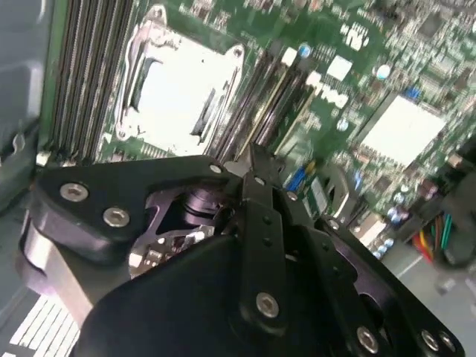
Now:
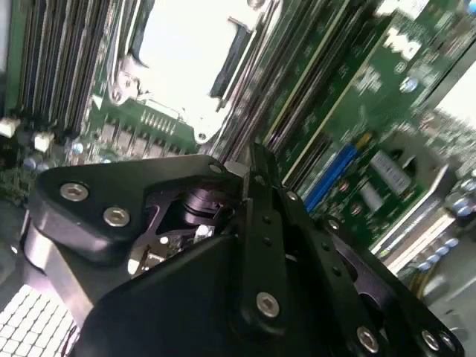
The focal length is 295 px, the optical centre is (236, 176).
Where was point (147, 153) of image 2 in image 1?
hidden
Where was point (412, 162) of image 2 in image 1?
[333, 189]
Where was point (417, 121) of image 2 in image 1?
[352, 151]
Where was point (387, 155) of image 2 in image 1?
[320, 181]
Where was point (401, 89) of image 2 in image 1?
[338, 128]
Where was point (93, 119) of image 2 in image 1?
[104, 150]
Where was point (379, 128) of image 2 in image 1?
[325, 155]
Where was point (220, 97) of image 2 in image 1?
[200, 135]
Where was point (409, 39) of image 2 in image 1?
[339, 93]
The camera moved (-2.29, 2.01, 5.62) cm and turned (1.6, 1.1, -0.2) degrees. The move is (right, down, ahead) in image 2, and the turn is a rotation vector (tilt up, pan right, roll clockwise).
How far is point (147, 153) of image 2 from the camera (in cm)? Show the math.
Same point in image 1: hidden, so can't triangulate
Depth by eye ≈ 19.2 cm
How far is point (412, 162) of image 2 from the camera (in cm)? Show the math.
Same point in image 1: (333, 189)
Lens distortion: small
Corrected for the turn = (333, 189) rotated by (-1.6, -1.1, 0.2) degrees = (327, 197)
Parallax in x = 327 - 412 = -85 px
Pixels from centre = 327 - 236 = 91 px
Depth = (focal length × move right - pixels from centre × move ahead) / parallax = (295 × (-2.29) - 91 × 5.62) / (-85) = (-675.55 - 511.42) / (-85) = -1186.97 / (-85) = 14.0 cm
